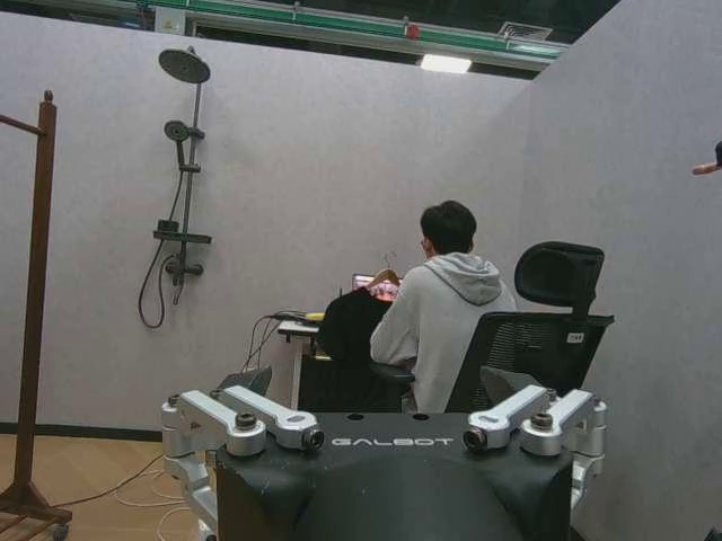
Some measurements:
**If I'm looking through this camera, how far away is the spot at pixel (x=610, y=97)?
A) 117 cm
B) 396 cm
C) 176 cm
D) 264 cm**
C) 176 cm

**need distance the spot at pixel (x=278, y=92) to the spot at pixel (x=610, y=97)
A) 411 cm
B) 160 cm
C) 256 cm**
B) 160 cm

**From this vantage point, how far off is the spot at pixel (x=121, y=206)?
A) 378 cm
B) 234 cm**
B) 234 cm

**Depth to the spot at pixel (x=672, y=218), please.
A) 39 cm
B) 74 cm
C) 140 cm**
C) 140 cm

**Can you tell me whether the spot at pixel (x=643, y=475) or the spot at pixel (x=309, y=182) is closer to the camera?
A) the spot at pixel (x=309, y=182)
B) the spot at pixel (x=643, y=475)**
B) the spot at pixel (x=643, y=475)

